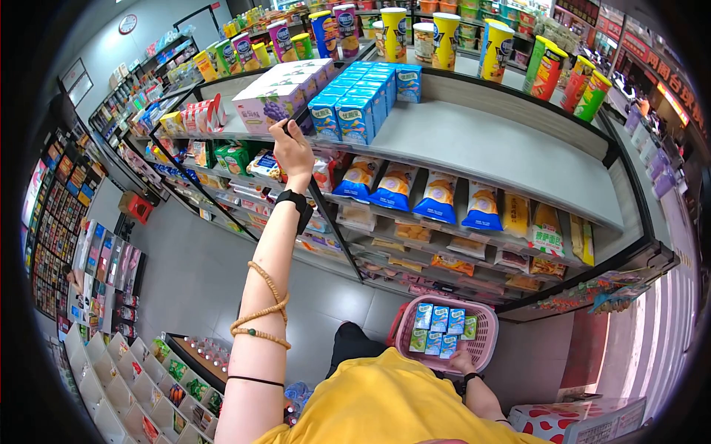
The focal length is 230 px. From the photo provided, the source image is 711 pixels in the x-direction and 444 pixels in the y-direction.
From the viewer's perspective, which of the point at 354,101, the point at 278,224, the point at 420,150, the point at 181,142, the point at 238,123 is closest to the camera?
the point at 278,224

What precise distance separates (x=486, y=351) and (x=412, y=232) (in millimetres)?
627

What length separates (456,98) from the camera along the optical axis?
575 millimetres

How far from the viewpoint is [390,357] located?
537mm

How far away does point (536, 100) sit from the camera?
48.4 cm

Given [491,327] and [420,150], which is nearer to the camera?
[420,150]

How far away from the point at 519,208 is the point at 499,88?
0.349 metres

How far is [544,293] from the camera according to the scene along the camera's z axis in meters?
0.908

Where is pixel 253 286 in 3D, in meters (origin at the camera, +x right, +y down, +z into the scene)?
(-0.172, 0.101, 0.296)

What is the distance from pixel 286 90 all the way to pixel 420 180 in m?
0.431

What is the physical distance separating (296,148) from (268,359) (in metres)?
0.378

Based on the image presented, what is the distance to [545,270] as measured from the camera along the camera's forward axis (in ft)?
2.022

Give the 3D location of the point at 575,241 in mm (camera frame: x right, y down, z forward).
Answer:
(647, 76, 489)

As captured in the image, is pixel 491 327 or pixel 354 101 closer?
pixel 354 101

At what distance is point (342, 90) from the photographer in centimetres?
46.4

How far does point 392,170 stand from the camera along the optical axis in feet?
2.033

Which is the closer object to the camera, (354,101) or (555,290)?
(354,101)

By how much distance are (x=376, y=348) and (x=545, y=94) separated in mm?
1019

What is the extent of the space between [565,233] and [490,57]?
0.579 metres

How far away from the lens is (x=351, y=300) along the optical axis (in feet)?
5.581

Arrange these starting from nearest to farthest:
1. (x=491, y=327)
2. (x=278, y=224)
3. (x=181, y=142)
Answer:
1. (x=278, y=224)
2. (x=491, y=327)
3. (x=181, y=142)

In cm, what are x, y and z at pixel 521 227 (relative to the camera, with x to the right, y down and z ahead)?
(41.8, 2.6, 52.3)

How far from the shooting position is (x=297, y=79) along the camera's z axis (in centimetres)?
46.3
